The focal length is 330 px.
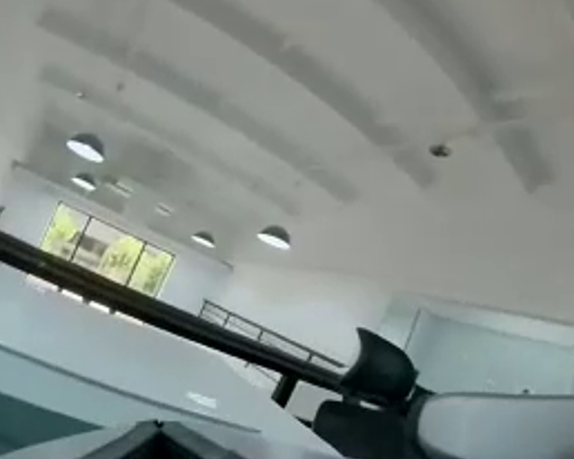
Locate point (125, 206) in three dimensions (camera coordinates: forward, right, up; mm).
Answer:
(5556, -2833, 473)

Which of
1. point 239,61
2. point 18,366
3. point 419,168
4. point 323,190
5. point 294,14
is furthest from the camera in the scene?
point 323,190

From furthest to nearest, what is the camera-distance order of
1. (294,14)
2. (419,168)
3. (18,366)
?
1. (419,168)
2. (294,14)
3. (18,366)

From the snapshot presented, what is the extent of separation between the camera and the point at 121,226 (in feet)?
18.01

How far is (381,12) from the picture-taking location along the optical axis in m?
2.82

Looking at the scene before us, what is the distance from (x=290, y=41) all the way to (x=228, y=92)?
1225 mm

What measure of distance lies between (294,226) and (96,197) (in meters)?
3.76

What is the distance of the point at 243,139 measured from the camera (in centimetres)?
517.2

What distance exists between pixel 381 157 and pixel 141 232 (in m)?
4.12

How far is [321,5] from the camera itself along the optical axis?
9.645 feet

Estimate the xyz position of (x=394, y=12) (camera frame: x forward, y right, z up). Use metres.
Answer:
(2.591, 0.943, 1.688)

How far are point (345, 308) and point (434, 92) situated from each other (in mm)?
3670

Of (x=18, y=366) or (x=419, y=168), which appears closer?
(x=18, y=366)

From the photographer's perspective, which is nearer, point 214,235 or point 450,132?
point 450,132

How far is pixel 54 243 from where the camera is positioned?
4664mm

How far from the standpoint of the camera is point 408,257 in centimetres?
551.2

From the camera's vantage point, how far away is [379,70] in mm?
3481

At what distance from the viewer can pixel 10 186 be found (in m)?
4.40

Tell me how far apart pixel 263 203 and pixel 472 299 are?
12.740 feet

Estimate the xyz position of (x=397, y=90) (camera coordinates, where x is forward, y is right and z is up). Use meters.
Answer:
(3.652, 1.211, 1.450)

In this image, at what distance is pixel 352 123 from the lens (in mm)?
4341

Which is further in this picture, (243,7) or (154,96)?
(154,96)

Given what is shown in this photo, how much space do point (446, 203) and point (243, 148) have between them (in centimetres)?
315.5
